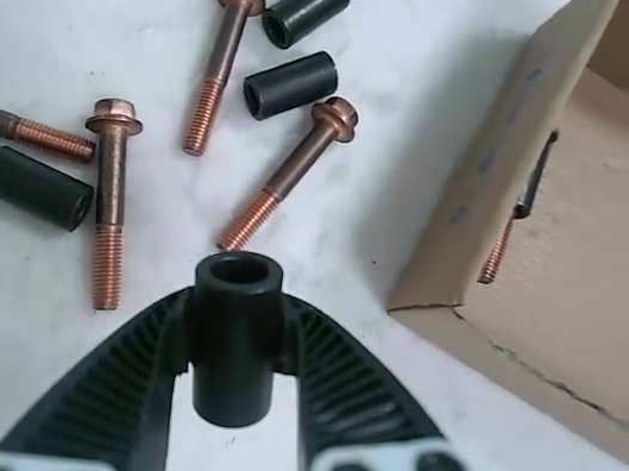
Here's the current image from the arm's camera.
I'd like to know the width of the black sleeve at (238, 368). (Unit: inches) 0.9 inches
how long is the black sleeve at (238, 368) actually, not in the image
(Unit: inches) 1.7 inches
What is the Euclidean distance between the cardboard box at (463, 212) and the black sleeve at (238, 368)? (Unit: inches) 4.5 inches
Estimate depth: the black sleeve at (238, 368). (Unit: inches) 4.8 inches
